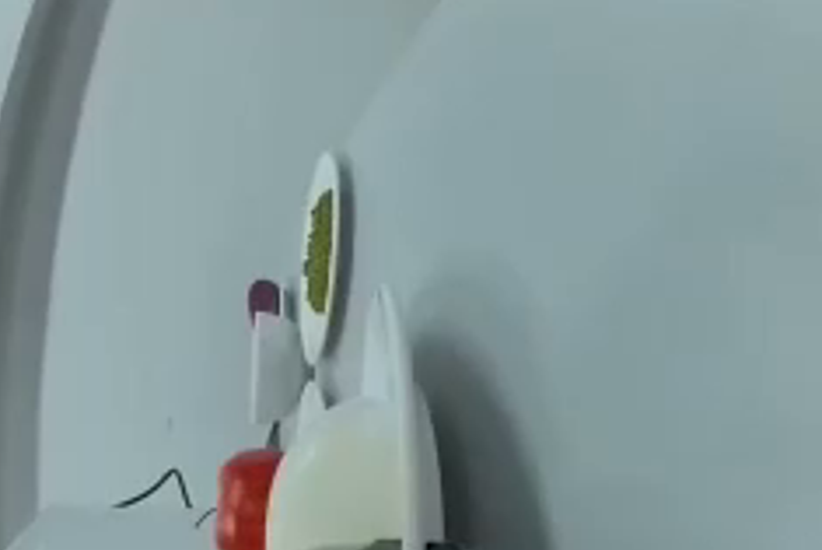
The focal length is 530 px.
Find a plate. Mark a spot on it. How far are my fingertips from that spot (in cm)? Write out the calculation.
Where the fingertips would meet: pixel (399, 540), depth ≈ 10.7 cm
Plate: pixel (327, 194), depth ≈ 35.6 cm
Forward = object depth - fingertip depth = 35.6 - 10.7 = 24.9 cm
Right of the fingertips ≈ -6.5 cm
Down from the fingertips ≈ -11.9 cm
Distance = √(forward² + right² + down²) = √(24.9² + (-6.5)² + (-11.9)²) = 28.4 cm
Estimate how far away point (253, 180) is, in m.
1.419
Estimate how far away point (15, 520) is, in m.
1.103
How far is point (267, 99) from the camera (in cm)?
145.2
